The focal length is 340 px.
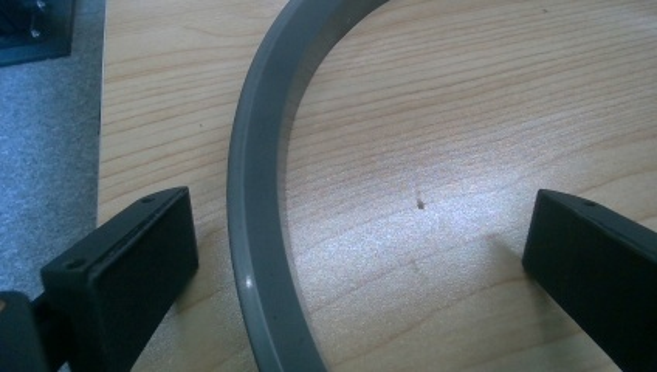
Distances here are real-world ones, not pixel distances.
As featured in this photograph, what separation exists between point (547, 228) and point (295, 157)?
0.073 metres

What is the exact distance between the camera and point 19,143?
2.670 feet

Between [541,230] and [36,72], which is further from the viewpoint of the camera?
[36,72]

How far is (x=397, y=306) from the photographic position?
9.2 cm

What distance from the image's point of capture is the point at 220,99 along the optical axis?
12.2 cm

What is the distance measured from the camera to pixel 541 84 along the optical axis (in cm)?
12.6

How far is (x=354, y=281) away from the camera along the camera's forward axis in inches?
3.72

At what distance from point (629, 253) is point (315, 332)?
70 millimetres

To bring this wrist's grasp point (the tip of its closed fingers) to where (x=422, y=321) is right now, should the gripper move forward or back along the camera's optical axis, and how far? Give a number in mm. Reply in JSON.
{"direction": "back", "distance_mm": 24}

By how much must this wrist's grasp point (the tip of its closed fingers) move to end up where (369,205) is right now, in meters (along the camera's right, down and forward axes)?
(0.003, -0.001, -0.009)

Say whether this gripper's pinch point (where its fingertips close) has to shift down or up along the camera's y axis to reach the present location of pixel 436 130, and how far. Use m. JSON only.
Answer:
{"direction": "up", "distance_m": 0.027}

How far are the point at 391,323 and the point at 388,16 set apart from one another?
0.395ft

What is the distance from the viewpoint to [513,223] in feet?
0.334

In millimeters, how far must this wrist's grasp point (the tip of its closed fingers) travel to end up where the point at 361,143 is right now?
22

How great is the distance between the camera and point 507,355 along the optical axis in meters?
0.086

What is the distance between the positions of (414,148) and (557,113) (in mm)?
55

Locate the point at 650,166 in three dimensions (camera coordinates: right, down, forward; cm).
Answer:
(10.6, -0.6, 11.1)

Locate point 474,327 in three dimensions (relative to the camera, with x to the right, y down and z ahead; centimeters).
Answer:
(3.9, 3.8, 8.9)

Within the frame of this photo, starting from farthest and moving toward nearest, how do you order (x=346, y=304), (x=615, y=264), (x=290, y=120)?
(x=290, y=120) > (x=346, y=304) > (x=615, y=264)

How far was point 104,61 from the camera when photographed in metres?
0.131

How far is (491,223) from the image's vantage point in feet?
0.334

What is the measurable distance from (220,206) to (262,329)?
0.153ft

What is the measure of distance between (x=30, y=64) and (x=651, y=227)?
4.208 feet

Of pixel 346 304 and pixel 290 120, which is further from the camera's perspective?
pixel 290 120

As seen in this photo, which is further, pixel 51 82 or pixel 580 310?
pixel 51 82

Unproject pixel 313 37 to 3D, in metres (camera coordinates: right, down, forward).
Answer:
(-0.005, -0.051, 0.115)

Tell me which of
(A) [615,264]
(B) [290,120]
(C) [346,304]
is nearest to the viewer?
(A) [615,264]
